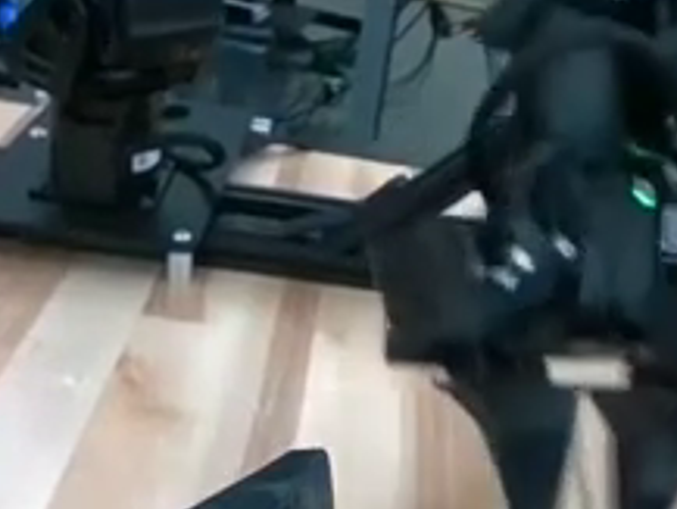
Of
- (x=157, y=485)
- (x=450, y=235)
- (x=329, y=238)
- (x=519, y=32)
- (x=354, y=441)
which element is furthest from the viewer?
(x=329, y=238)

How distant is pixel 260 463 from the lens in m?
0.442

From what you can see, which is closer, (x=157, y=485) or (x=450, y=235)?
(x=450, y=235)

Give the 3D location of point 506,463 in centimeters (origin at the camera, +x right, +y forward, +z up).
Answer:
(6.5, 37.8, -8.0)

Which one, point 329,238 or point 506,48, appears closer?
point 506,48

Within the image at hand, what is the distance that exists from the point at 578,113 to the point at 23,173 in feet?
1.229

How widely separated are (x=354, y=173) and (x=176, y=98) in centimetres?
15.1

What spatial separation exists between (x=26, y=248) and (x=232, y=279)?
0.108 meters

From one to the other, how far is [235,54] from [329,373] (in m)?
2.409

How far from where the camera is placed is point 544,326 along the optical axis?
32.8cm

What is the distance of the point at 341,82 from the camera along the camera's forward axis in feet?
9.216

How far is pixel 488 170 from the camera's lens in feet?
1.130

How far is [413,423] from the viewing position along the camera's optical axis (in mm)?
478

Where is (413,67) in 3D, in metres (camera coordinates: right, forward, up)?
(0.231, 3.019, 0.549)

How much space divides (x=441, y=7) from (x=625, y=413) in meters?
2.669

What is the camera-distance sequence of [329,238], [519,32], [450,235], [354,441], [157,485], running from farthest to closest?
[329,238] → [354,441] → [157,485] → [519,32] → [450,235]

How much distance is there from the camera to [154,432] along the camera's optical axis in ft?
1.485

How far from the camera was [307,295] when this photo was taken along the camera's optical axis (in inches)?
22.58

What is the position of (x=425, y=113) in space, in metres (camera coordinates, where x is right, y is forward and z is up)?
(0.257, 2.896, 0.396)

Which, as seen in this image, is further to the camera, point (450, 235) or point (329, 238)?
point (329, 238)

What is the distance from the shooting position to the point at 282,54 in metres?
2.881

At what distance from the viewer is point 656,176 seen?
33.9 centimetres

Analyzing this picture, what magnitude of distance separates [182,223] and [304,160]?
17.6 cm
